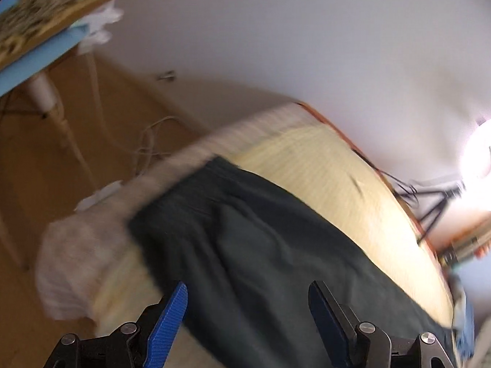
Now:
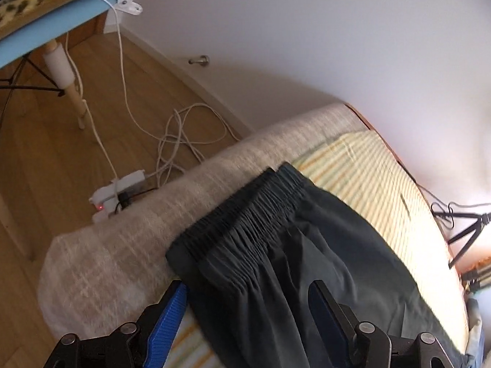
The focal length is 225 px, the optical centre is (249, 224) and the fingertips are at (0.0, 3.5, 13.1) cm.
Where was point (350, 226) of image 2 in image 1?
[276, 198]
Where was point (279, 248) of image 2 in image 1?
[207, 215]
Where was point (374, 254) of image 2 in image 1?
[302, 221]
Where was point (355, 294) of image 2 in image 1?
[289, 257]
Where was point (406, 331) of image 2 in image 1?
[358, 295]
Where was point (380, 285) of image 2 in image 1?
[319, 251]
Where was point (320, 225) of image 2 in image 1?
[246, 198]
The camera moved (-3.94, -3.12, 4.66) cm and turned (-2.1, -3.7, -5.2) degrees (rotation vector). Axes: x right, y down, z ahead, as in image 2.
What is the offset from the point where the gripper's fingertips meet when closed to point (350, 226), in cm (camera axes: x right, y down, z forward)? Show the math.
Match in image 1: (276, 198)
Lens distortion: too large to triangulate
Estimated depth ~ 16.8 cm
Right of the camera ~ 8.2 cm
Down from the camera ~ 0.2 cm
From the fingertips = (right, down, depth) - fingertips = (8.2, 0.2, 16.8) - (0.0, 3.5, 13.1) = (8.2, -3.3, 3.7) cm
Would closing now pinch that exact spot? no
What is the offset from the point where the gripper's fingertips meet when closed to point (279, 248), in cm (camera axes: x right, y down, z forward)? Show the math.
Match in image 1: (207, 215)
Lens distortion: small
Without the rotation = (207, 215) rotated by (2.1, 3.7, 5.2) degrees = (223, 204)
Parallax in x = 223 - 279 = -56 px
Pixels from centre = 223 - 249 = -26 px
Depth = (focal length * move right - pixels from centre * move ahead) / parallax = (225 * (-3.94) - (-26) * 4.66) / (-56) = (-886.5 - (-121.16)) / (-56) = -765.34 / (-56) = 13.7 cm
Right of the camera = (x - centre x) * depth / focal length = (279 - 249) * 13.7 / 225 = 1.8 cm
Down from the camera = (y - centre y) * depth / focal length = (248 - 224) * 13.7 / 225 = 1.5 cm
From the fingertips = (right, down, depth) - fingertips = (1.8, 1.5, 13.7) - (0.0, 3.5, 13.1) = (1.8, -2.0, 0.6) cm
Would closing now pinch that exact spot? maybe
